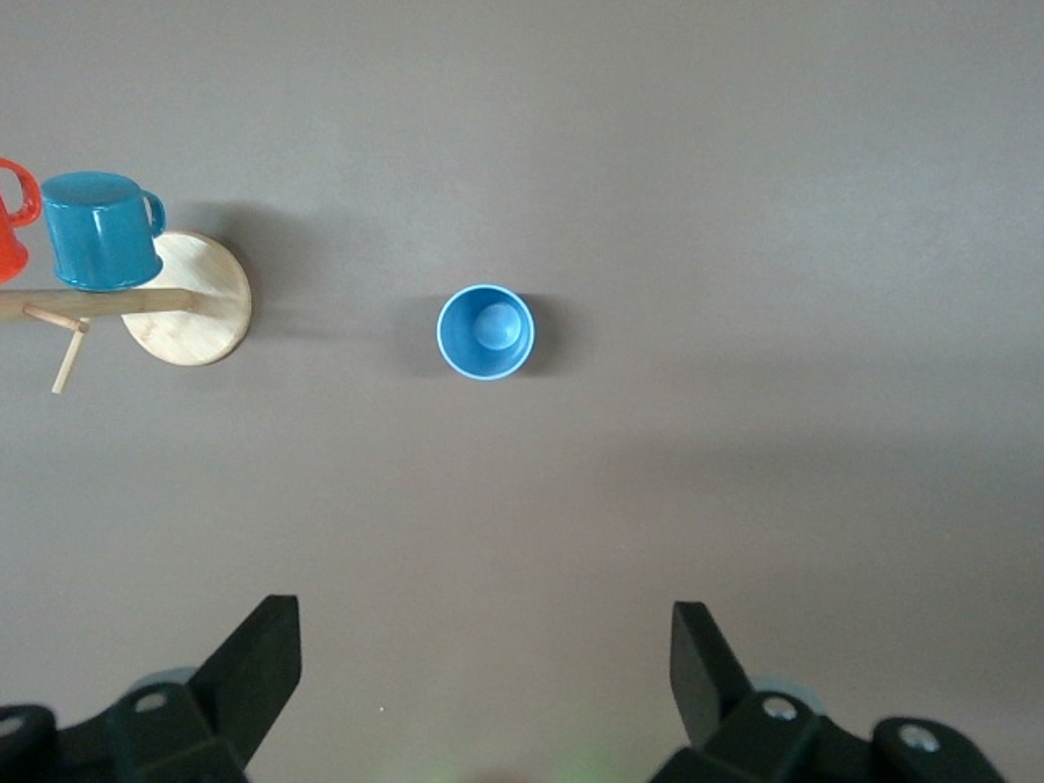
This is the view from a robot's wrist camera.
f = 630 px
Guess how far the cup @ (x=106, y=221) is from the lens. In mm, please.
about 462 millimeters
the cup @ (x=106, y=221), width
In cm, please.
about 8.6 centimeters
